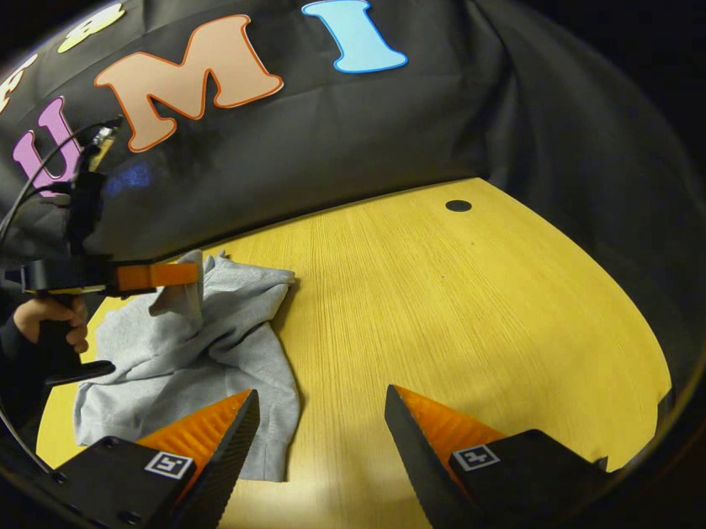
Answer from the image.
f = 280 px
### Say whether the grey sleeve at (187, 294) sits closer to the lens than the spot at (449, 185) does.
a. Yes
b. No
a

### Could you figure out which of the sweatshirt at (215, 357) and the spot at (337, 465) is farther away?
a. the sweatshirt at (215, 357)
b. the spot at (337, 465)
a

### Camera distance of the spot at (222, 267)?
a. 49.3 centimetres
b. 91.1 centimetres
a

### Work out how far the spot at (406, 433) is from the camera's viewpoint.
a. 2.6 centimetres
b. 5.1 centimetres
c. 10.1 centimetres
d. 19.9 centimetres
c

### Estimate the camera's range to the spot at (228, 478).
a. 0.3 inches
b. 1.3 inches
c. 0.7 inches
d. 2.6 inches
d

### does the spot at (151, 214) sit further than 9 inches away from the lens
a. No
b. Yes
b

